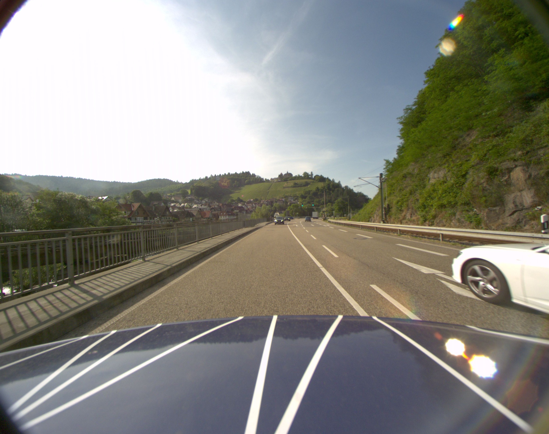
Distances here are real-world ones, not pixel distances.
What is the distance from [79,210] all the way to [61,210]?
2.49m

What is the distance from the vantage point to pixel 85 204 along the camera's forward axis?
3960 cm

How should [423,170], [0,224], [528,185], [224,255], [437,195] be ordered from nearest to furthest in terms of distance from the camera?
[224,255] < [528,185] < [437,195] < [423,170] < [0,224]

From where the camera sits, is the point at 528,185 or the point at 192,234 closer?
the point at 192,234

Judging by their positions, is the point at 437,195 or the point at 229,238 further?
the point at 437,195

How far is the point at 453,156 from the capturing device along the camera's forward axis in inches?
721

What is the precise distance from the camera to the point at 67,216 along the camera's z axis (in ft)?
128

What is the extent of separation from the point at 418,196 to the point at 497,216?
9.09 meters

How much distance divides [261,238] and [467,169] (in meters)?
18.3

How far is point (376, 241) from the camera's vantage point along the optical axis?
11.3 meters

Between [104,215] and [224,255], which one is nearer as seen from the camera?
[224,255]

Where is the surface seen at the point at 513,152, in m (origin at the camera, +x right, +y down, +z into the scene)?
(15.54, -4.34, 12.58)

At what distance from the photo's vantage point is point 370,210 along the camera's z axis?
1467 inches

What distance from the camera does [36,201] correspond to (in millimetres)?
37804

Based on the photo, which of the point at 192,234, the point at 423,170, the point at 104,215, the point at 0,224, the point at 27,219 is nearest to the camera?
the point at 192,234

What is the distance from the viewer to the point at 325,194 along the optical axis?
250ft

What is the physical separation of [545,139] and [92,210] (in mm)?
60926

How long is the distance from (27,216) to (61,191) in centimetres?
883

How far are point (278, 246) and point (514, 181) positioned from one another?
1571 cm

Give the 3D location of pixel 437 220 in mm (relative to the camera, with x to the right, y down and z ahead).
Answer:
(15447, 121, 18370)

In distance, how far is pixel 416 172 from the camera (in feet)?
79.3

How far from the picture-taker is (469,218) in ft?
49.2

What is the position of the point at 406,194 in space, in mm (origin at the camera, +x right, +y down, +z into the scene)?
(16249, -3008, 23999)
